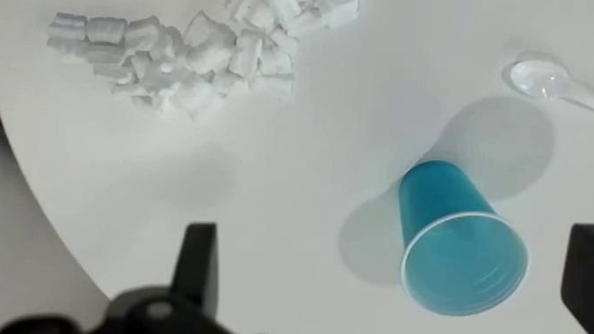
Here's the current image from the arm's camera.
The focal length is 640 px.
Tell me the distance from the viewpoint to the point at [481, 139]. Measure in m. -> 0.573
What distance is the point at [152, 13] from the camera at (m)? -> 0.517
Would you say the point at [168, 330] is behind the point at [370, 135], depth-wise, from the camera's view? Return a boolean. -> false
Measured from the camera, is the point at [51, 221] farther than the point at [61, 262]? Return a boolean. -> false
I want to know how far the point at [470, 165] is from the camera. Measure in m. -> 0.585
